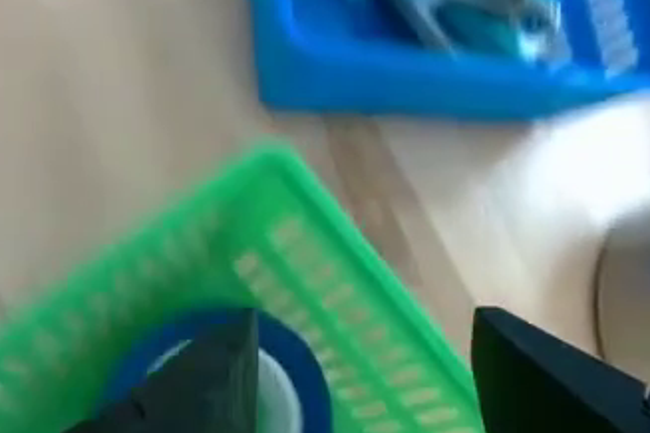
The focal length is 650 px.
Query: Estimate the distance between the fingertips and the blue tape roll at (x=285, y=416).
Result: 0.068 metres in a straight line.
